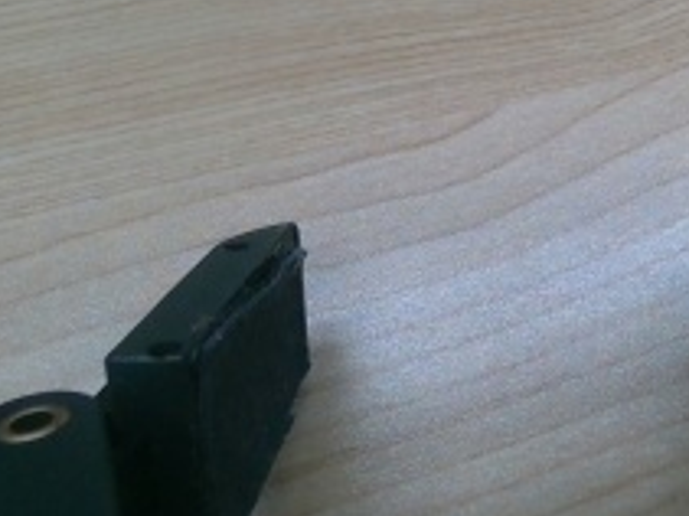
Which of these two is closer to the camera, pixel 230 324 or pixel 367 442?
pixel 230 324

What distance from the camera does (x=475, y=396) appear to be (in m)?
0.103

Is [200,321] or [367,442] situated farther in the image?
[367,442]

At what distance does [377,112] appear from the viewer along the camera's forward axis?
13.0 cm

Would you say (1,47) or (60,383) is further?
(1,47)

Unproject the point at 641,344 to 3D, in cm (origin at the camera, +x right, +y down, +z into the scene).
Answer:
(4.5, 1.3, 10.3)

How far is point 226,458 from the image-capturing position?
73 millimetres

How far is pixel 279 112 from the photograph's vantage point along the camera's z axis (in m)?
0.133

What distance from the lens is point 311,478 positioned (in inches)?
4.02

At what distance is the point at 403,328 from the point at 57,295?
55 millimetres

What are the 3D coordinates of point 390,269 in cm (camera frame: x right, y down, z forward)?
(0.8, 0.2, 11.5)

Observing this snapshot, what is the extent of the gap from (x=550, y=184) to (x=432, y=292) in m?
0.028

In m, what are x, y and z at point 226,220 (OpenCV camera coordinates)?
(-0.019, -0.006, 0.124)

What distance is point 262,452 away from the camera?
81 millimetres

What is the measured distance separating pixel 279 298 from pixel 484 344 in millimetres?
38

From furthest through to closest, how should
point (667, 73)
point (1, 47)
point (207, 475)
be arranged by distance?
point (1, 47) → point (667, 73) → point (207, 475)

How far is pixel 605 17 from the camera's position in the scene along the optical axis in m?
0.134

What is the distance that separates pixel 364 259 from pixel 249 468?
46mm

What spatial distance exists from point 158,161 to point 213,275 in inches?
2.25

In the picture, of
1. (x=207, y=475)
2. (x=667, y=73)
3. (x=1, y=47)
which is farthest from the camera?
(x=1, y=47)

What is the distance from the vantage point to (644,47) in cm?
12.9

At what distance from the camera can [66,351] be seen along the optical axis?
0.383 feet
